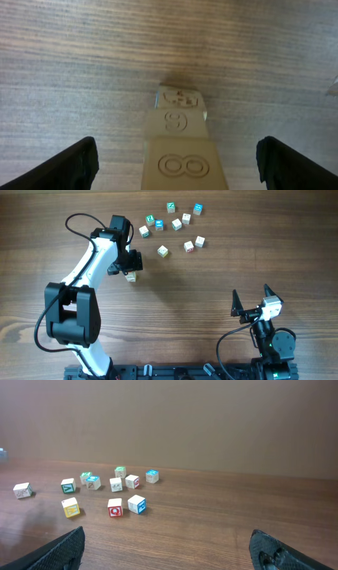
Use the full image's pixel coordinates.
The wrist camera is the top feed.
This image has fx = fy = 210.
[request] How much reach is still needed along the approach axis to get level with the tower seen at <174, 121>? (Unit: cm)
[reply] 1.6 centimeters
